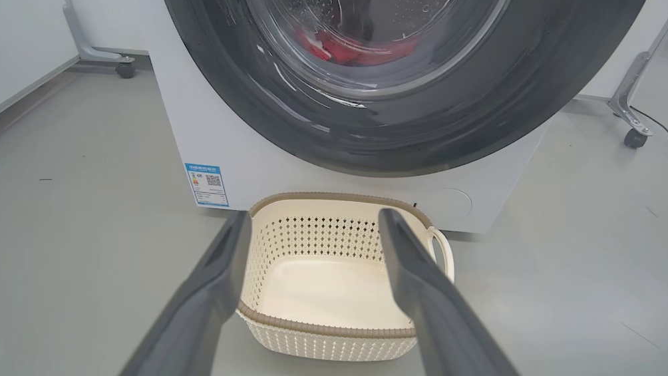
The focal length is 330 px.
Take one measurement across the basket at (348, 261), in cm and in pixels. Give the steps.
True span ≈ 22.6 cm
Opposite edges: (337, 360), (357, 196)
Span in the image = sqrt((357 - 337)^2 + (360 - 196)^2) = 165 px
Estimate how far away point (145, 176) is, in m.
0.76
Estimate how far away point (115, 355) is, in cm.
45.7
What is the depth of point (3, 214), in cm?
66.2
